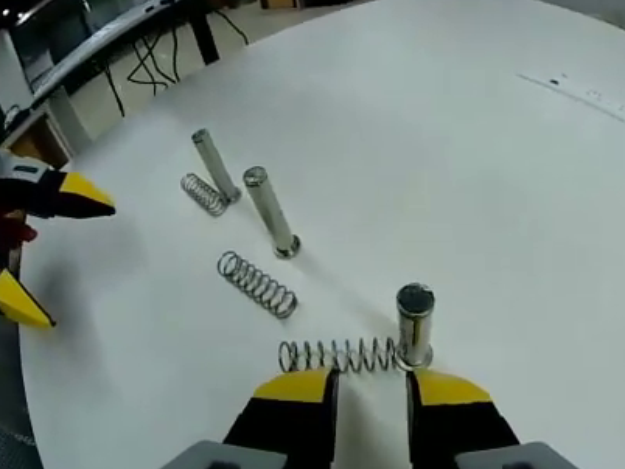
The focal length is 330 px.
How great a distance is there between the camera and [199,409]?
143 mm

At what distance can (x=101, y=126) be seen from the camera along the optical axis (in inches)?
102.09

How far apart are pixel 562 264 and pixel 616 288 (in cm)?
3.8

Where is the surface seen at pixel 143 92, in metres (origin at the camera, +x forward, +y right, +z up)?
(2.821, -1.771, 1.404)

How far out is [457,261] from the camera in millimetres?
162

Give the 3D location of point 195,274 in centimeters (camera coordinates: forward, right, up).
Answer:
(20.0, -7.5, -2.5)

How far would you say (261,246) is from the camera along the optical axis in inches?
7.94

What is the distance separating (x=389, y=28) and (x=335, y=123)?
1.002 feet

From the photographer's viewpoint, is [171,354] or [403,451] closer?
[403,451]

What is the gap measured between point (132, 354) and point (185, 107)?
1.066 feet

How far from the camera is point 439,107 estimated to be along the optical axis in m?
0.259

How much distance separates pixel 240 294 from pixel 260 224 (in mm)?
51

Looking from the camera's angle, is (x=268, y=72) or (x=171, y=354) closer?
(x=171, y=354)

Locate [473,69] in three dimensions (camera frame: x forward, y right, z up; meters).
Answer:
(0.304, 0.174, 0.188)

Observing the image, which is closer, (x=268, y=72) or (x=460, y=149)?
(x=460, y=149)

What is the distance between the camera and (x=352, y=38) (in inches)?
17.16

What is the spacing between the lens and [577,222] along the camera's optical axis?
0.154 m

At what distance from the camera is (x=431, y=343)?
0.138 metres

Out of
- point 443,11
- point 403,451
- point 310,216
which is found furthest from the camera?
point 443,11

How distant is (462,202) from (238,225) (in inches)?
5.72

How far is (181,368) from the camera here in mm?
160

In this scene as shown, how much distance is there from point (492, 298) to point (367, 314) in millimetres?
63

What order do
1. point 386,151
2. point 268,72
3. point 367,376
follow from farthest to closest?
point 268,72
point 386,151
point 367,376
